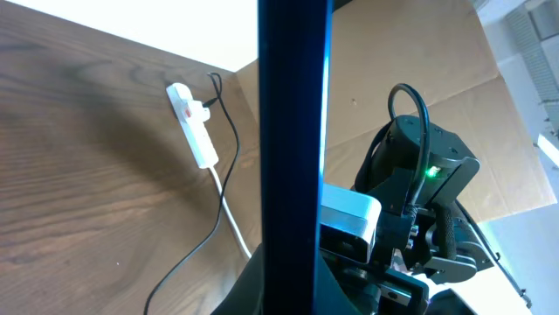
In this image, the depth of point (118, 256) is roughly 39.9cm.
Of point (458, 241) and point (37, 118), the lower depth value goes to point (458, 241).
The straight-line distance between point (118, 256) and point (190, 136) is 31.7cm.
The distance from point (377, 220) to point (37, 118) is 44.5cm.
The vector from point (387, 293) to point (458, 241) has a length of 11.5cm.
The image puts point (462, 145) at a depth of 22.8cm.
The distance from the camera to point (377, 220) is 14.9cm.
Measured from the camera, point (190, 136) is 65.4cm away.
